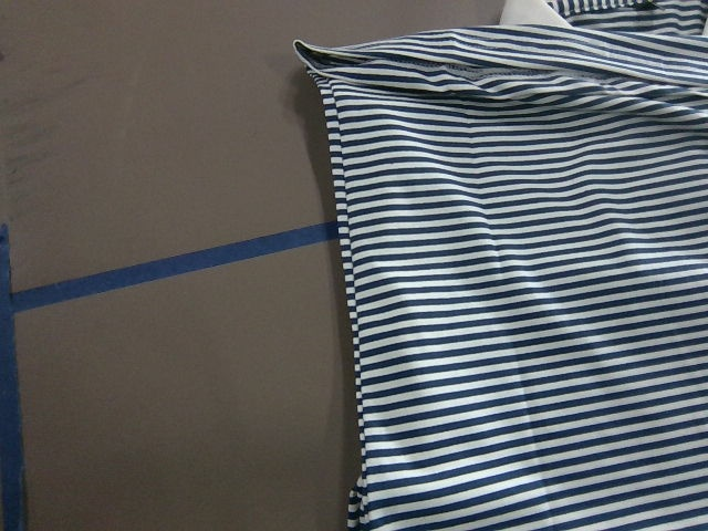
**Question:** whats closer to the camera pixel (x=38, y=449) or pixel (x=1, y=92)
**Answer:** pixel (x=38, y=449)

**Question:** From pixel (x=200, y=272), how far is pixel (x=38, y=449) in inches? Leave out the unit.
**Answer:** 4.1

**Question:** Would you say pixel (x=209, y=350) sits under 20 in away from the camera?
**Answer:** yes

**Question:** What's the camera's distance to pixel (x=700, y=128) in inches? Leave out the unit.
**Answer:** 11.6

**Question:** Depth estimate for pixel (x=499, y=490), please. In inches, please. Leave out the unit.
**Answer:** 8.9

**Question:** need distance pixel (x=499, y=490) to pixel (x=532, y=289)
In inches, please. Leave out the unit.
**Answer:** 3.8

